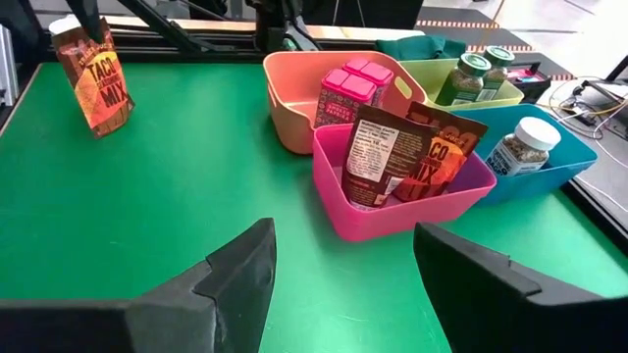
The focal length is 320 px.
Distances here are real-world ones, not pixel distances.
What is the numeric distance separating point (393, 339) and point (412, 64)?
16.40 inches

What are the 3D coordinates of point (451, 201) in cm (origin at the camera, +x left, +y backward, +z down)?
(-14.1, -33.8, 2.4)

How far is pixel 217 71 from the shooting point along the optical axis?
53.6cm

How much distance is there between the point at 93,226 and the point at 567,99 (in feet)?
10.81

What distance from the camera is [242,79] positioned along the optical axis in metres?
0.53

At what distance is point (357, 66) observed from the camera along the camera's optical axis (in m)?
0.44

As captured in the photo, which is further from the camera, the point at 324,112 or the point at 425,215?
the point at 324,112

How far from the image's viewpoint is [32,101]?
42.0 centimetres

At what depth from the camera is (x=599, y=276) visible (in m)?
0.36

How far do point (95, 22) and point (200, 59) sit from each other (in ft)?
0.73

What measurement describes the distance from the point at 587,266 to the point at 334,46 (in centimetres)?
54.0

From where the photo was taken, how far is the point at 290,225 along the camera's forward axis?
0.35 m

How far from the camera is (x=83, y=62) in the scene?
0.34m

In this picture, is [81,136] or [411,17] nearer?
[81,136]

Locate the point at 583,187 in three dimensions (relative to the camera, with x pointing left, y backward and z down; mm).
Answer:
(-371, -442, 13)

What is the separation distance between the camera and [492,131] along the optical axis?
0.49 metres

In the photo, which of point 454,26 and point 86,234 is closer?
point 86,234
